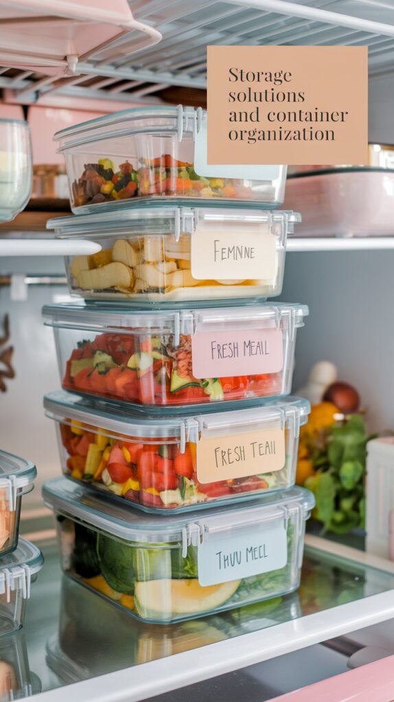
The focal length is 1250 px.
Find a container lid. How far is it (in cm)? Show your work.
Pixel: (169, 524)
Opposite edges: (47, 504), (307, 515)
Apparent size = √((307 − 47)² + (515 − 504)²) = 260 px
Real size ≈ 21.1 cm
Distance from the camera = focal length × real size / apparent size = 1250 × 21.1 / 260 = 101.4 cm
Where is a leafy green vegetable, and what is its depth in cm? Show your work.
Pixel: (340, 474)
Opposite edges: (337, 532), (345, 419)
Apparent size = √((345 − 337)² + (532 − 419)²) = 113 px
Real size ≈ 10.8 cm
Distance from the camera = focal length × real size / apparent size = 1250 × 10.8 / 113 = 119.5 cm
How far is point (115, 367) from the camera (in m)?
1.005
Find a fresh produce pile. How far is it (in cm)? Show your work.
Pixel: (151, 469)
Opposite edges: (66, 452), (285, 486)
Apparent size = √((285 − 66)² + (486 − 452)²) = 222 px
Real size ≈ 17.6 cm
Distance from the camera = focal length × real size / apparent size = 1250 × 17.6 / 222 = 99.1 cm
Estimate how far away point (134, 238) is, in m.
0.976
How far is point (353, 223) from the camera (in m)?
1.100
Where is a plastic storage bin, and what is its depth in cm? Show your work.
Pixel: (180, 552)
Opposite edges: (60, 546), (302, 556)
Apparent size = √((302 − 60)² + (556 − 546)²) = 242 px
Real size ≈ 19.4 cm
Distance from the camera = focal length × real size / apparent size = 1250 × 19.4 / 242 = 100.2 cm
